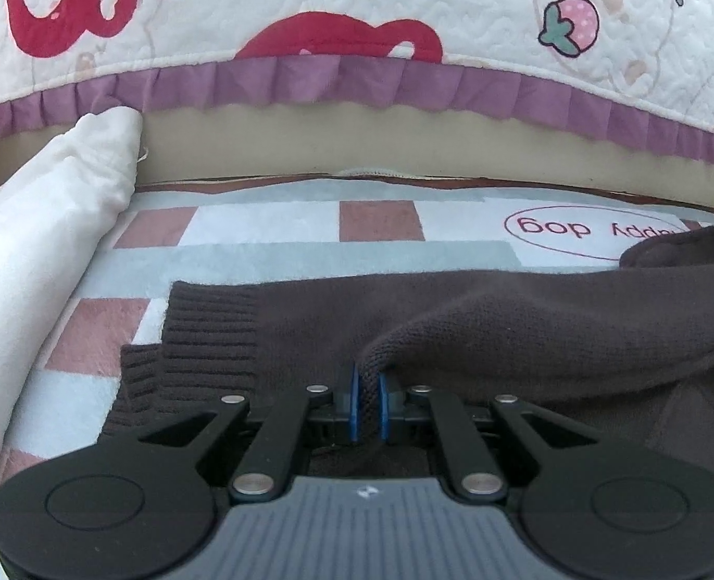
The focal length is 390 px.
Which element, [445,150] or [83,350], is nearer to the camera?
[83,350]

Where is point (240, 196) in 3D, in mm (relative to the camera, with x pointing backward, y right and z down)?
(-370, -117, -94)

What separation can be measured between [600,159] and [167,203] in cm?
49.4

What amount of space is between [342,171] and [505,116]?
0.182 metres

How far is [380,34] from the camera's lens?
0.301 meters

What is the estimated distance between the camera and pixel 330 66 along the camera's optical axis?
1.037 feet

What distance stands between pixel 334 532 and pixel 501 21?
40.7 centimetres

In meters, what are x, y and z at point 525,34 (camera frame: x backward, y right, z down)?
(-0.295, 0.165, -0.254)

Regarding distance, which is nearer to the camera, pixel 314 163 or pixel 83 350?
pixel 83 350

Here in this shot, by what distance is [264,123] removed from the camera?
359 mm

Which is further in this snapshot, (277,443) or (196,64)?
(196,64)

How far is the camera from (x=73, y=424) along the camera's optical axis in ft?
0.597

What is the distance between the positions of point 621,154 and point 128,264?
54.4 cm

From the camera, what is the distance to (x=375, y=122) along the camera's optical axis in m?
0.361

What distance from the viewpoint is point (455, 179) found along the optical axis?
0.399 meters

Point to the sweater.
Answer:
[543, 318]

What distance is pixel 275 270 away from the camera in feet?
0.973

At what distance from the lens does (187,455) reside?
2.64 inches
